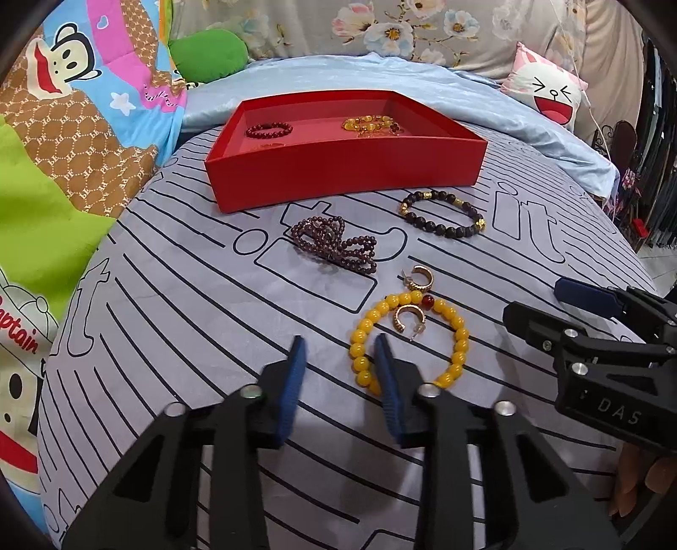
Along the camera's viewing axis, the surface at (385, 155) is 18 cm out.
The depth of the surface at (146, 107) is 32 cm.
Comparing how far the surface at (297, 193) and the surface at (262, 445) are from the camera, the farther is the surface at (297, 193).
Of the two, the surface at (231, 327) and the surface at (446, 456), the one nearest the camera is the surface at (446, 456).
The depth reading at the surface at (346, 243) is 16 cm.
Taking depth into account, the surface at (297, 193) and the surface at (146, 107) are 44 cm apart.
